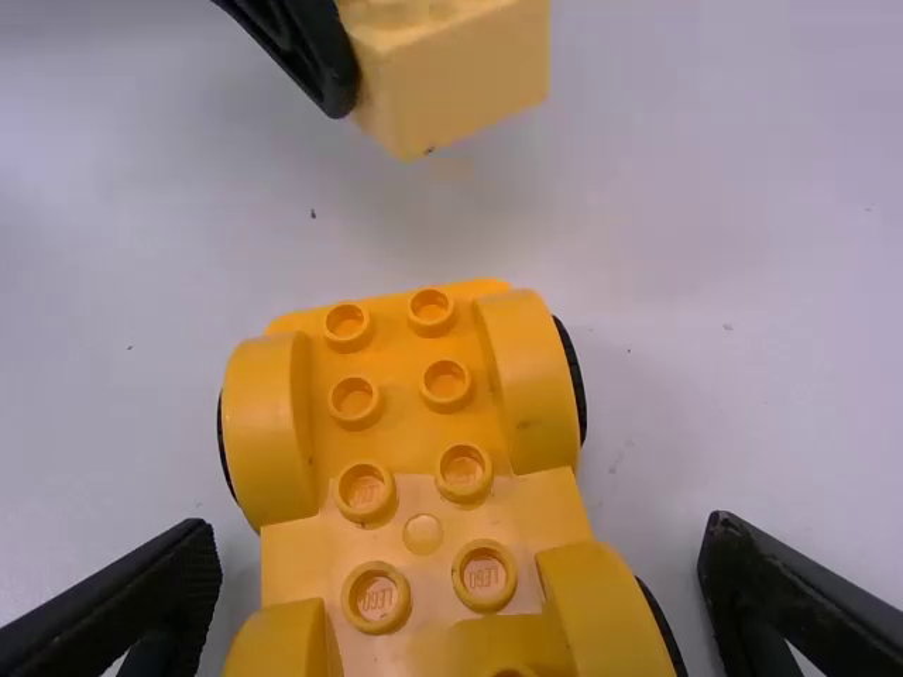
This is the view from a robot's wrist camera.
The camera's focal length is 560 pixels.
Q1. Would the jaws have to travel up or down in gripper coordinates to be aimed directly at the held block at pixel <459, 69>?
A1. up

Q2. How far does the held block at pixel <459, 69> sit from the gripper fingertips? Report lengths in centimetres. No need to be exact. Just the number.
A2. 8

